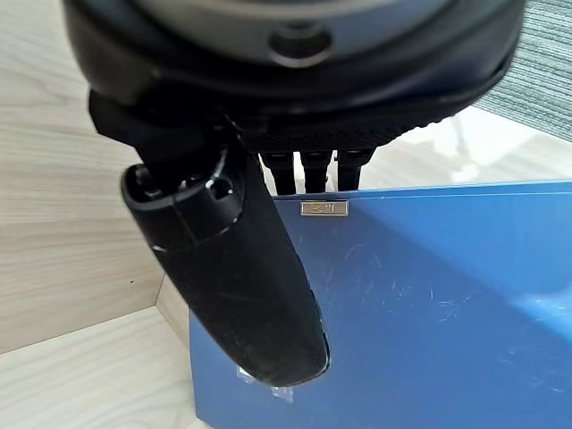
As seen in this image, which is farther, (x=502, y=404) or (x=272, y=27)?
(x=502, y=404)

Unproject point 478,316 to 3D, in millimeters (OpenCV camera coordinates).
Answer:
(81, 39, 113)

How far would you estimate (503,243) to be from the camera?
105 mm

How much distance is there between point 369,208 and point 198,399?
0.245 m

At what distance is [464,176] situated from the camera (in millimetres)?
169

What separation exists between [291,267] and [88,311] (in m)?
0.378

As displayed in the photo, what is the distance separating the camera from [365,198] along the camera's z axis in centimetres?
12.4

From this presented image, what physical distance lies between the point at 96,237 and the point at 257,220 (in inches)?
12.20

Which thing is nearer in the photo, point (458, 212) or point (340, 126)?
point (340, 126)

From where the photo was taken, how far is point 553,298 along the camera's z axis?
0.324 ft

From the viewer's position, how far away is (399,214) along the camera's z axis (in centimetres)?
11.7

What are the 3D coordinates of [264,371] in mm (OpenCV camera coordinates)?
(-6, 45, 82)

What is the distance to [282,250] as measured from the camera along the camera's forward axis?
7.1cm

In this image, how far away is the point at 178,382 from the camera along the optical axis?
1.045 ft

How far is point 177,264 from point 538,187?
0.123m

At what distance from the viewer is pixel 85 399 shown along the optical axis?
28.0 centimetres

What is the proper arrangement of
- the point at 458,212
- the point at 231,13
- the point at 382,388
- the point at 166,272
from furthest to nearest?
the point at 382,388 → the point at 458,212 → the point at 166,272 → the point at 231,13

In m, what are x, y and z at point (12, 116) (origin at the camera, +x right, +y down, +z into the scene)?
(-0.206, -0.080, 0.206)

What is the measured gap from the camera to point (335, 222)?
13.1cm

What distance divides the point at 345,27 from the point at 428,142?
161 millimetres

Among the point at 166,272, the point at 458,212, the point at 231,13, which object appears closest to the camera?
the point at 231,13

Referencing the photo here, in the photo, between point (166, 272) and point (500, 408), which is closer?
point (166, 272)

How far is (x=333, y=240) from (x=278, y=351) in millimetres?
67
